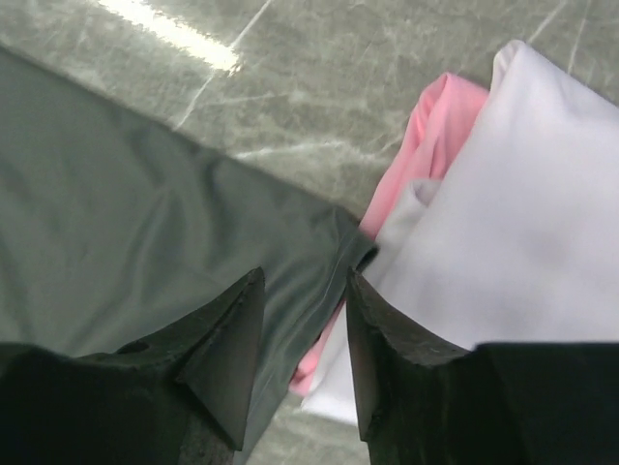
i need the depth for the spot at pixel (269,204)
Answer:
0.223 m.
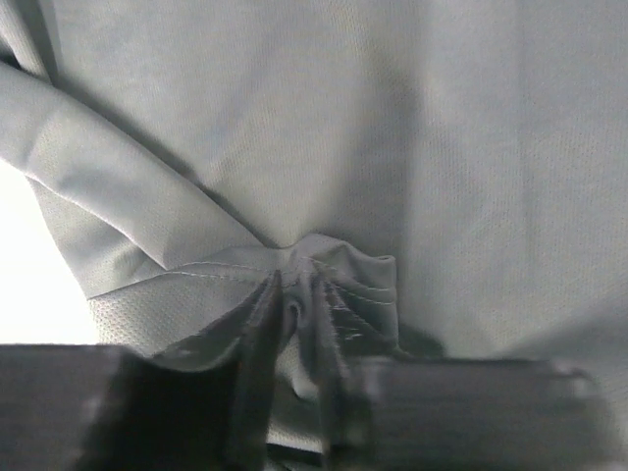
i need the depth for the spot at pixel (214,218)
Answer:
0.164 m.
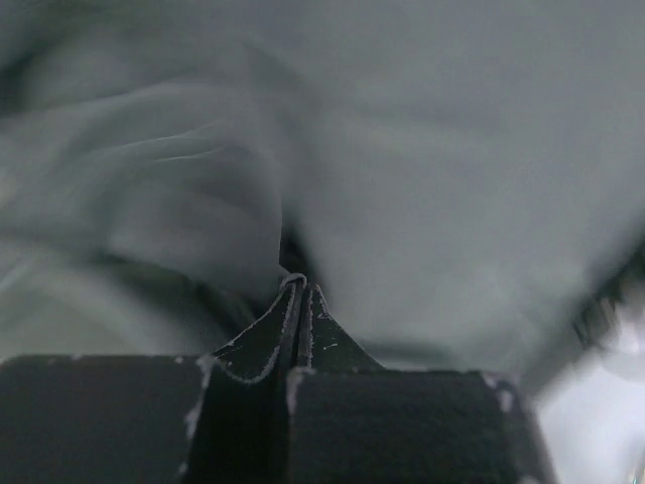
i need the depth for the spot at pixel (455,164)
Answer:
0.230 m.
